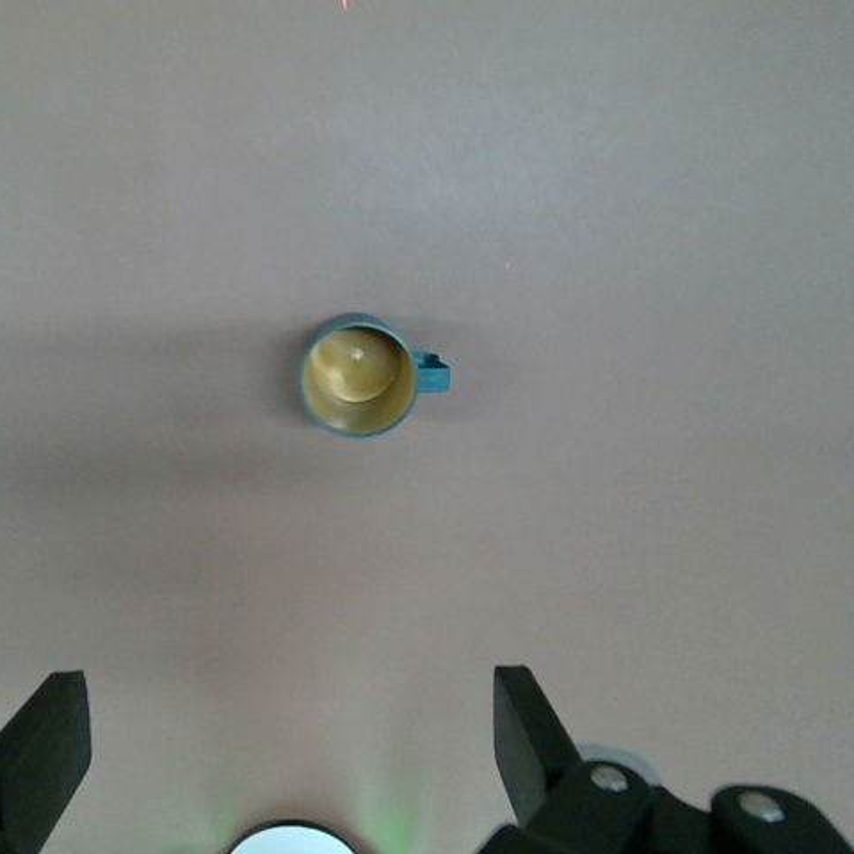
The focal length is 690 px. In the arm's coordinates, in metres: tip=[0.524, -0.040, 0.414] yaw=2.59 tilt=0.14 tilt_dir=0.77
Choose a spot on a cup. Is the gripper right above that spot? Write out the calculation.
Cup: pixel (365, 381)
Spot straight below the gripper: (336, 375)
Offset right in the picture ≈ 0.025 m
Offset up in the picture ≈ -0.006 m
Picture right, in the arm's axes = (cos(yaw), sin(yaw)) = (cos(2.59), sin(2.59)) = (-0.852, 0.524)
Picture up, in the arm's axes = (-sin(yaw), cos(yaw)) = (-0.524, -0.852)
Move = offset right * picture right + offset up * picture up = 0.025 * (-0.852, 0.524) + (-0.006) * (-0.524, -0.852) = (-0.018, 0.018) m
Goal = tip + move = (0.524, -0.040) + (-0.018, 0.018) = (0.506, -0.022) m
Length of the move = sqrt((-0.018)^2 + 0.018^2) = 0.025 m
Lined up (within 0.02 m)? 0.025 >= 0.02, so no
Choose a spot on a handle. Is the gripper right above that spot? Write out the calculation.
Handle: pixel (433, 372)
Spot straight below the gripper: (336, 375)
Offset right in the picture ≈ 0.072 m
Offset up in the picture ≈ 0.013 m
Picture right, in the arm's axes = (cos(yaw), sin(yaw)) = (cos(2.59), sin(2.59)) = (-0.852, 0.524)
Picture up, in the arm's axes = (-sin(yaw), cos(yaw)) = (-0.524, -0.852)
Move = offset right * picture right + offset up * picture up = 0.072 * (-0.852, 0.524) + 0.013 * (-0.524, -0.852) = (-0.068, 0.027) m
Goal = tip + move = (0.524, -0.040) + (-0.068, 0.027) = (0.456, -0.013) m
Length of the move = sqrt((-0.068)^2 + 0.027^2) = 0.073 m
Lined up (within 0.02 m)? 0.073 >= 0.02, so no
